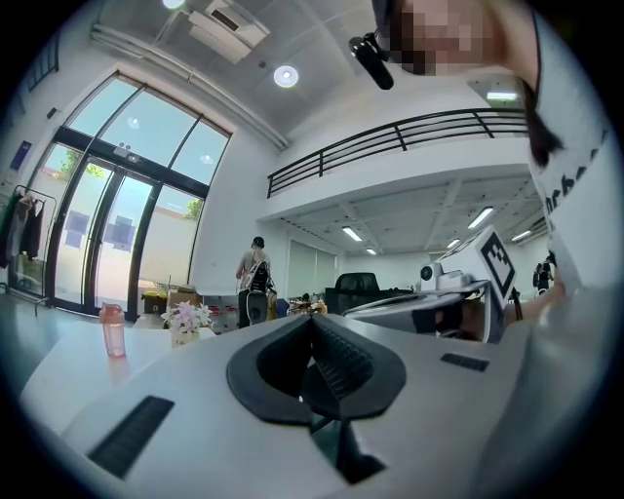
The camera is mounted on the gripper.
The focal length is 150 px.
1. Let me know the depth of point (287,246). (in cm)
398.1 centimetres
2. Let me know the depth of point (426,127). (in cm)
165.1 centimetres
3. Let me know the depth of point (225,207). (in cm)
267.5 centimetres
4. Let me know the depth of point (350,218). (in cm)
337.6 centimetres
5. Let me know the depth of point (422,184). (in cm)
189.6 centimetres
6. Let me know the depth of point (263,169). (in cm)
348.3 centimetres
